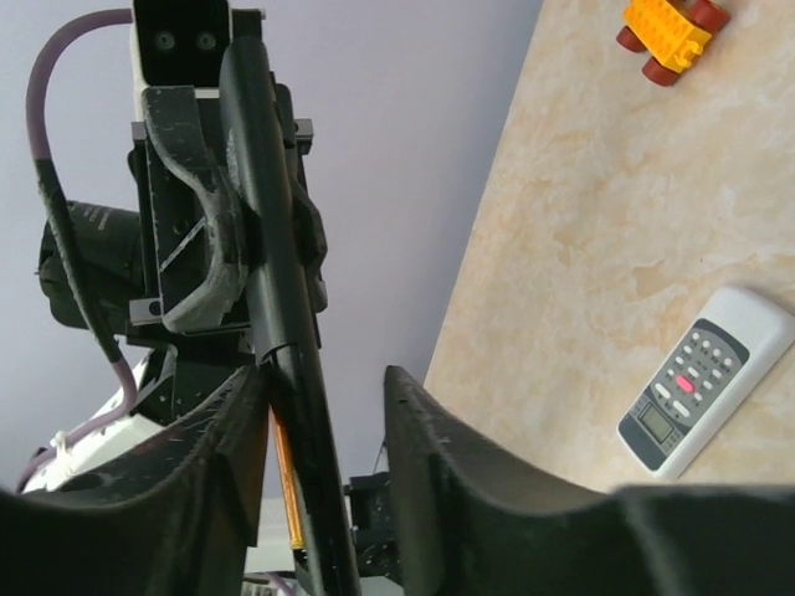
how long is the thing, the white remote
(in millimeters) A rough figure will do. 130
